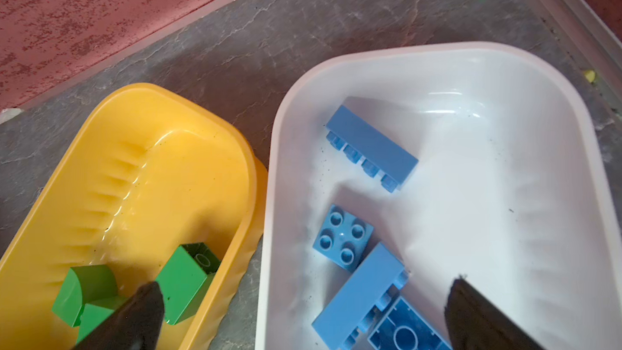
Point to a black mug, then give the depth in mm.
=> Not in the image
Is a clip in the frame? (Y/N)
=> N
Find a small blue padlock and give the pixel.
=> No small blue padlock in this image
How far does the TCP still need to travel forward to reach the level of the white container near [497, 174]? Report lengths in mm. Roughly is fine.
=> 102
